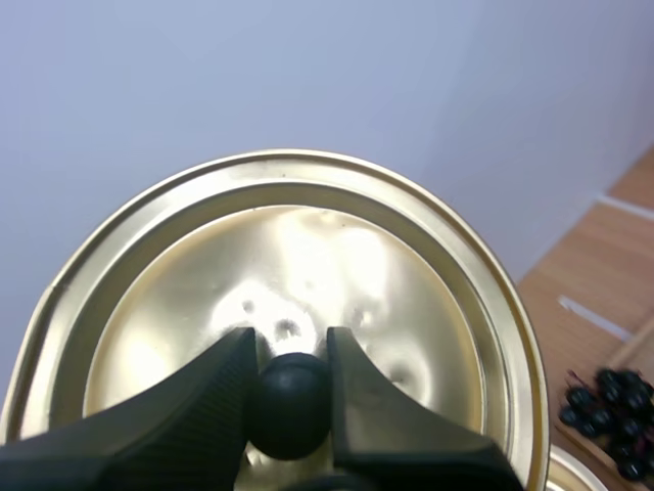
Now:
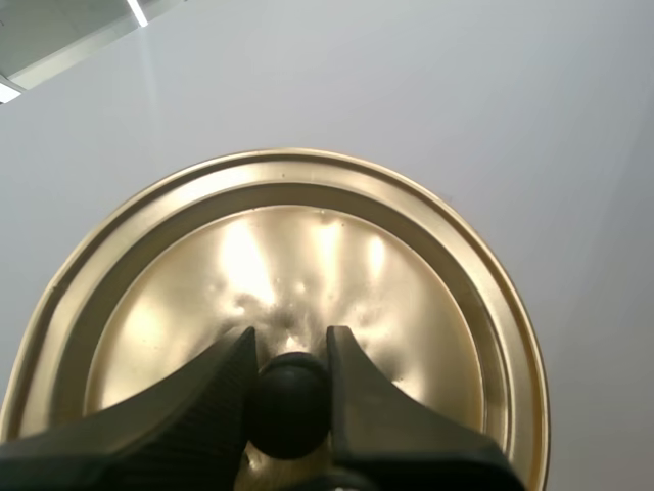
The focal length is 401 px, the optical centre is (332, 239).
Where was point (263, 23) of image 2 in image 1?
out of view
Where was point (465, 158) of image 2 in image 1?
out of view
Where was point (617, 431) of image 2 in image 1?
[504, 238]
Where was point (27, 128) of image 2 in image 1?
out of view
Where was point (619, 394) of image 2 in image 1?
[511, 200]
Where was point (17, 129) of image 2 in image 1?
out of view
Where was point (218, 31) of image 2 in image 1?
out of view
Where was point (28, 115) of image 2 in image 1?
out of view
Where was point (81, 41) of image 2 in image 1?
out of view
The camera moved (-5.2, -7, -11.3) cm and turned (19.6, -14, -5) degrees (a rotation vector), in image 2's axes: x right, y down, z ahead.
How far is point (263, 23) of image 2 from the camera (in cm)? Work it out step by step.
Match in image 1: out of view, so can't triangulate
Depth ≈ 42.6 cm
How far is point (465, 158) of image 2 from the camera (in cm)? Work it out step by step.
Match in image 1: out of view, so can't triangulate
Depth ≈ 41.9 cm
